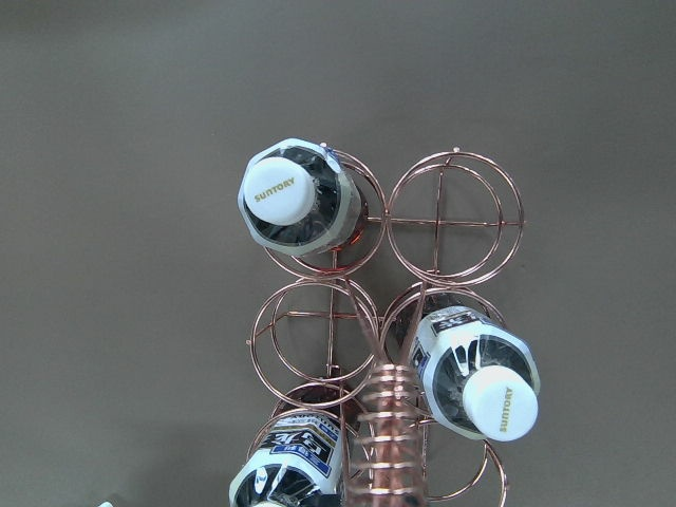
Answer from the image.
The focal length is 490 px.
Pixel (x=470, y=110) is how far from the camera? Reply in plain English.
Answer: Pixel (x=470, y=110) sits 41.9 cm from the camera.
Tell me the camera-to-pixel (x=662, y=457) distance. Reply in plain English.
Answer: The range from the camera to pixel (x=662, y=457) is 42.3 cm.
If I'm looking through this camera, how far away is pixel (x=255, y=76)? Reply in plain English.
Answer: From the viewpoint of this photo, pixel (x=255, y=76) is 43.1 cm away.
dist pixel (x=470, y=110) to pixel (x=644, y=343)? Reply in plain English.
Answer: The vector from pixel (x=470, y=110) to pixel (x=644, y=343) has a length of 24.9 cm.
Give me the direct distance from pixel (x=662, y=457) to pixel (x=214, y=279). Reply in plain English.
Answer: The estimated distance from pixel (x=214, y=279) to pixel (x=662, y=457) is 42.2 cm.
